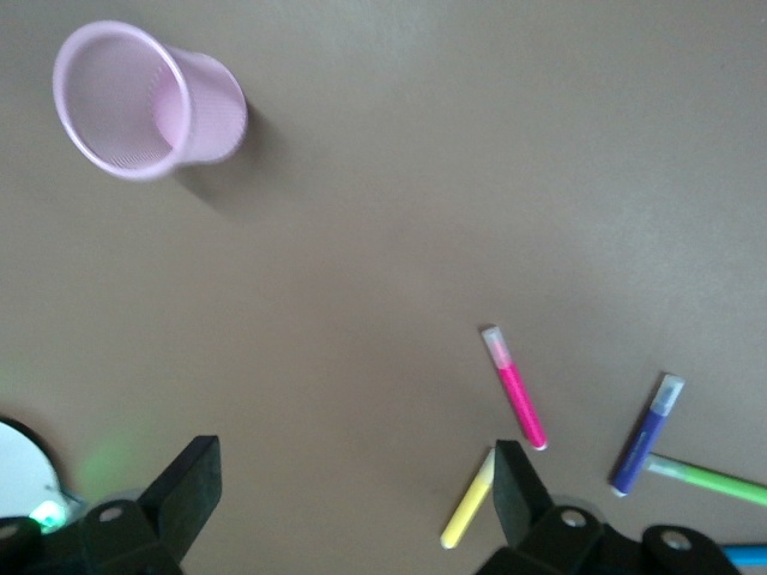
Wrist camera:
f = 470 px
**Question:** If the pink cup were moved to the opposite side of the gripper, would it then be to the right of the gripper from the camera's view?
**Answer:** Yes

**Question:** Which way, left or right, would I slide the gripper in a photo edit to move it away from the pink cup?
**Answer:** Right

